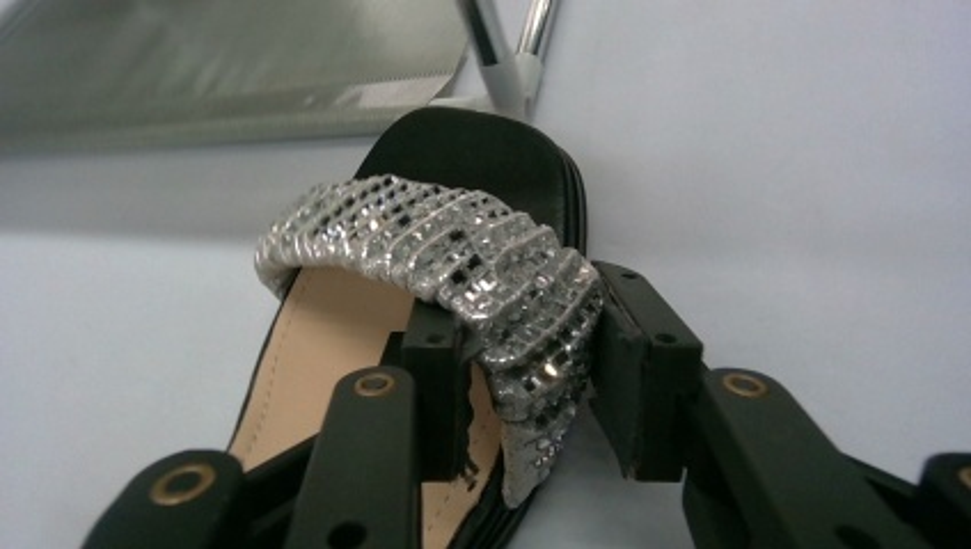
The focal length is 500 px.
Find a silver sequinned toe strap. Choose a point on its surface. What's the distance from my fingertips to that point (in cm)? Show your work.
Where the fingertips would meet: pixel (524, 303), depth: about 11.2 cm
Silver sequinned toe strap: pixel (424, 241), depth: about 8.4 cm
Ahead = object depth - fingertip depth = 8.4 - 11.2 = -2.8 cm
Right of the fingertips: about -1.9 cm
Down from the fingertips: about -1.2 cm
Total distance = sqrt(ahead^2 + right^2 + down^2) = sqrt((-2.8)^2 + (-1.9)^2 + (-1.2)^2) = 3.6 cm
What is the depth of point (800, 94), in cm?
14.3
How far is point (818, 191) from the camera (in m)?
0.127
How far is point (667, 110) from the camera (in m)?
0.154
